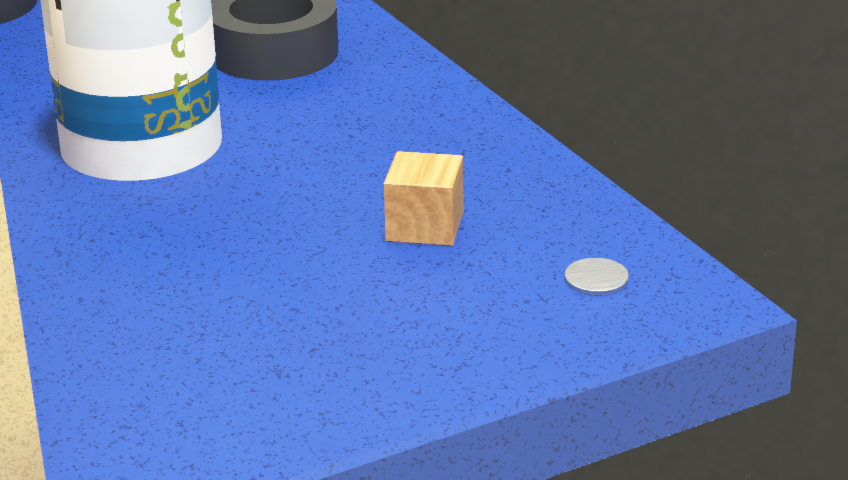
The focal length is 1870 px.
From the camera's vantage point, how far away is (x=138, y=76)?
61.5 centimetres

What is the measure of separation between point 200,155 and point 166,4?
59 mm

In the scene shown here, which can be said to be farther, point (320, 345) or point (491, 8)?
point (491, 8)

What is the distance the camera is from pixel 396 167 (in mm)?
592

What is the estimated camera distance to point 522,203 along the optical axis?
61.5cm

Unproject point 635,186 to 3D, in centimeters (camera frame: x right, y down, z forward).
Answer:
(13.8, -3.5, 122.2)

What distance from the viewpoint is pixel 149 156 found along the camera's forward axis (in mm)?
630

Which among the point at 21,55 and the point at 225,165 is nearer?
the point at 225,165

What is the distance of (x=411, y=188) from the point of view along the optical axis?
583 millimetres

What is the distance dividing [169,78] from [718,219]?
58.8 cm

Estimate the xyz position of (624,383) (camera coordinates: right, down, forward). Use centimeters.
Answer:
(5.7, 4.1, 53.1)

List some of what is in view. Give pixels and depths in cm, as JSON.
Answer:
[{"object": "coin", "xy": [596, 276], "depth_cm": 57.0}]

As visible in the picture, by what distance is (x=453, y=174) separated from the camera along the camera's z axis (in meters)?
0.587

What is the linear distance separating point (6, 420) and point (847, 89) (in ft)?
2.087

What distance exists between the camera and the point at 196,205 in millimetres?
618

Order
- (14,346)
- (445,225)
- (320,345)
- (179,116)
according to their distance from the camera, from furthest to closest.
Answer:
(179,116), (445,225), (320,345), (14,346)

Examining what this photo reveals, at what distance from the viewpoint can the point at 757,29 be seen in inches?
41.63
